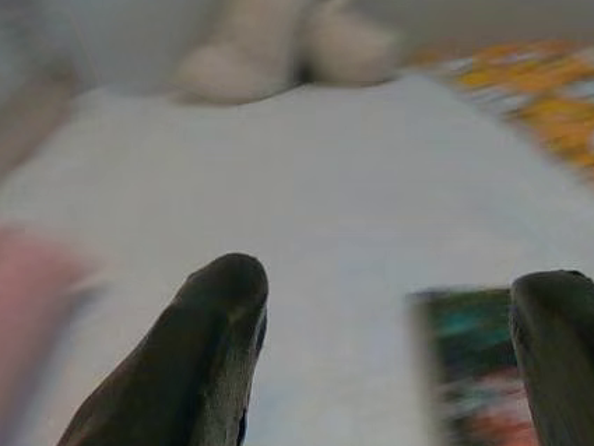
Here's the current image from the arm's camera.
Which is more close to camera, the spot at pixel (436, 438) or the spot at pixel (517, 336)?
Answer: the spot at pixel (517, 336)
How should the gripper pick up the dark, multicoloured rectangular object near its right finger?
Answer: Line the fingers up with two opposite sides of it and close them gently so it isn't crushed.
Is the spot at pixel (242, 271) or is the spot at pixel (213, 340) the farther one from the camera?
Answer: the spot at pixel (242, 271)
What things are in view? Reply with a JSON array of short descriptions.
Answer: ["two dark gripper fingers", "white surface", "pink object", "dark multicoloured rectangular object", "orange and white patterned item", "beige rounded shapes"]
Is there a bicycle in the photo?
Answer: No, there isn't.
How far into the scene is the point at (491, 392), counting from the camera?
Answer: 385mm
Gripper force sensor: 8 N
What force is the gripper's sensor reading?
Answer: 8 N
